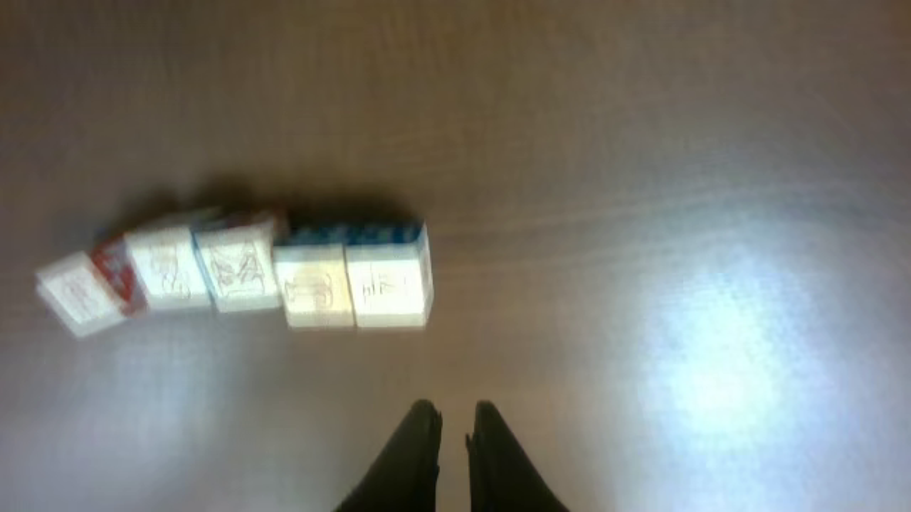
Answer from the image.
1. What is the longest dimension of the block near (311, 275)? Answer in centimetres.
Estimated 4.1 centimetres.
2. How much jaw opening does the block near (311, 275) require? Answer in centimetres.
Looks like 2.8 centimetres.
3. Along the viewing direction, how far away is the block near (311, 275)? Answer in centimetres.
Close to 18.0 centimetres.
